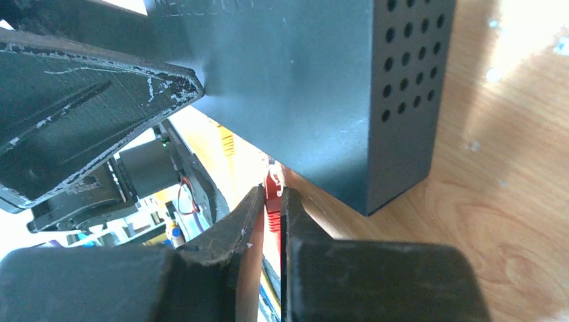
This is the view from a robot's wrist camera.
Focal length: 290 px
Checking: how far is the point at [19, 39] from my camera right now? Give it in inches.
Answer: 3.6
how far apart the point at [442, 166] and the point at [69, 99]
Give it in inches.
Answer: 4.9
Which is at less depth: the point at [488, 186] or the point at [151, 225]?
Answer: point at [488, 186]
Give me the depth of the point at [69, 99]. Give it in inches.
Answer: 4.1
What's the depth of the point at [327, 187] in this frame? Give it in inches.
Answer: 2.9
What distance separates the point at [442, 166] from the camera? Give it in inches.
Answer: 2.9
